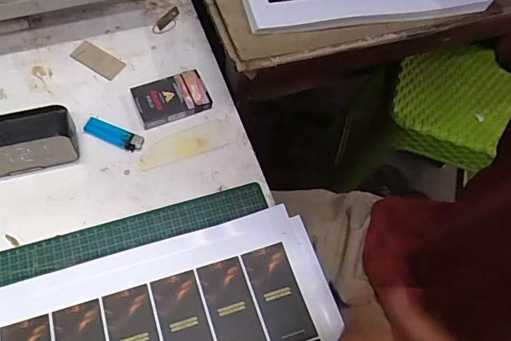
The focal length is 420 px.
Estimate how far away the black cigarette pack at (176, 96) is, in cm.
57.8
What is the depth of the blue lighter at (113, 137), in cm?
55.8
